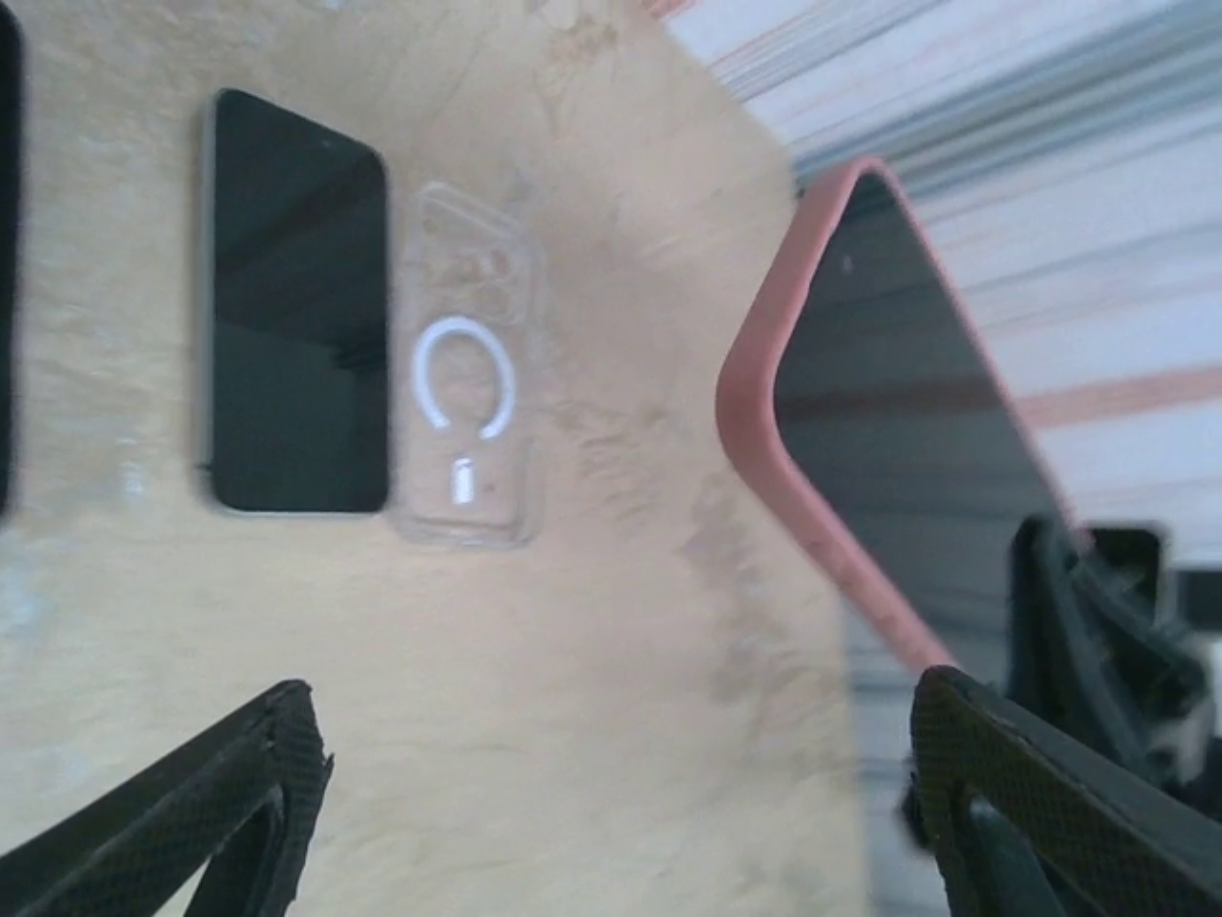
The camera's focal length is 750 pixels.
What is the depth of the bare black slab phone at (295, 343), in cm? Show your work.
True size ≈ 14.8 cm
Edge pixels: (295, 113), (295, 512)
Apparent size = 512 - 113 = 399 px
Distance from the camera = focal length × true size / apparent size = 750 × 14.8 / 399 = 27.8 cm
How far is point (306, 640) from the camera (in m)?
0.253
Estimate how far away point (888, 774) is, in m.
0.653
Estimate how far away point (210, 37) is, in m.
0.259
